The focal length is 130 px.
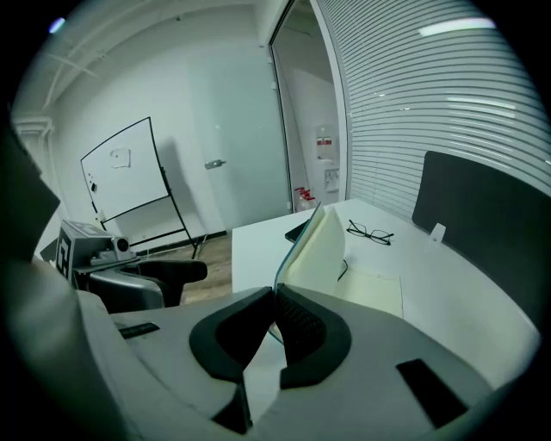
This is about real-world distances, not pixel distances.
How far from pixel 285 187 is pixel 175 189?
139.6 cm

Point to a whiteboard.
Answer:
(126, 177)

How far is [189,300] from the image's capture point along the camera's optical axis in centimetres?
96.2

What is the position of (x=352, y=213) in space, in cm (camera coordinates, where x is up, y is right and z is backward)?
(2.2, 30.0, -46.5)

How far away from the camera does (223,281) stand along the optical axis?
3.777 feet

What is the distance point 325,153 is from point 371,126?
128.2 centimetres

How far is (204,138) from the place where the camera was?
1.089 m

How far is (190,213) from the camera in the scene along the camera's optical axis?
5.153ft

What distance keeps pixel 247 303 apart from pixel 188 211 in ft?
6.159

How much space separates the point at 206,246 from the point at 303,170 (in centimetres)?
172.3

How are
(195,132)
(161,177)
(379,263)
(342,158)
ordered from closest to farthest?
(379,263) → (342,158) → (161,177) → (195,132)

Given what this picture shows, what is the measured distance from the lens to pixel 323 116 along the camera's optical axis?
1483 millimetres

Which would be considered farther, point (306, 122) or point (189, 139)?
point (306, 122)

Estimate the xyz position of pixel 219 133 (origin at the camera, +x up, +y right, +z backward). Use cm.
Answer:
(85.2, -56.6, -111.0)

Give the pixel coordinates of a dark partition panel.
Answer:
(491, 225)

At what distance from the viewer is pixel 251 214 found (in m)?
1.573

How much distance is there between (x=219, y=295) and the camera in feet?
3.338

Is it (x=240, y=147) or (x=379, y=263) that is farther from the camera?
(x=240, y=147)

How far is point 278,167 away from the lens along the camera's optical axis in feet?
4.658
